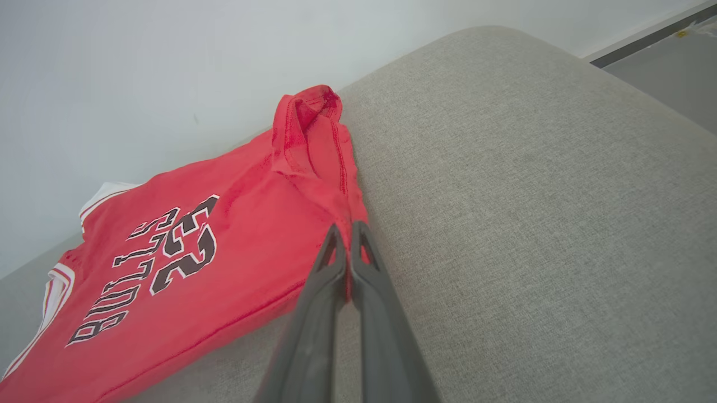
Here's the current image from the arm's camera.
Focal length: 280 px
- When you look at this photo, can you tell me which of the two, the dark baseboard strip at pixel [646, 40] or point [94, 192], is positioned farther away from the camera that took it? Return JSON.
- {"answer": "dark baseboard strip at pixel [646, 40]"}
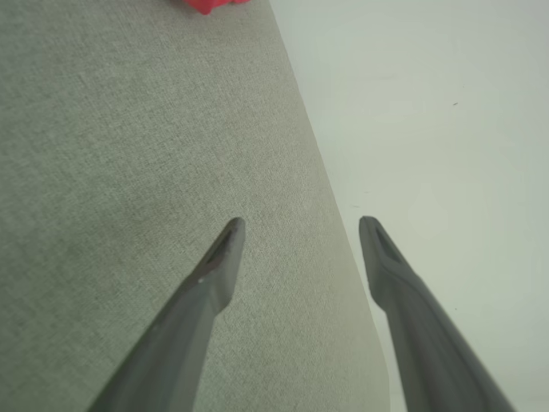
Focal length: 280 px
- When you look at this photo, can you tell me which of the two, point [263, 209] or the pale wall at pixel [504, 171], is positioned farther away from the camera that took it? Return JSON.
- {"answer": "pale wall at pixel [504, 171]"}
